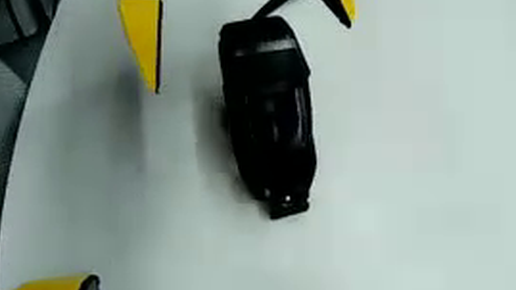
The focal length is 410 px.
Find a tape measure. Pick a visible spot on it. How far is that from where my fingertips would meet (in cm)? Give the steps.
Where the fingertips would meet: pixel (317, 278), depth ≈ 12.5 cm
Tape measure: pixel (267, 104), depth ≈ 20.4 cm
Ahead = object depth − fingertip depth = 20.4 − 12.5 = 7.9 cm
Right of the fingertips ≈ -2.3 cm
Down from the fingertips ≈ -5.5 cm
Straight-line distance = √(ahead² + right² + down²) = √(7.9² + (-2.3)² + (-5.5)²) = 9.9 cm
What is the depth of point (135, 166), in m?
0.251
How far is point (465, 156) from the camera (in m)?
0.264
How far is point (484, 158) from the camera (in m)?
0.263
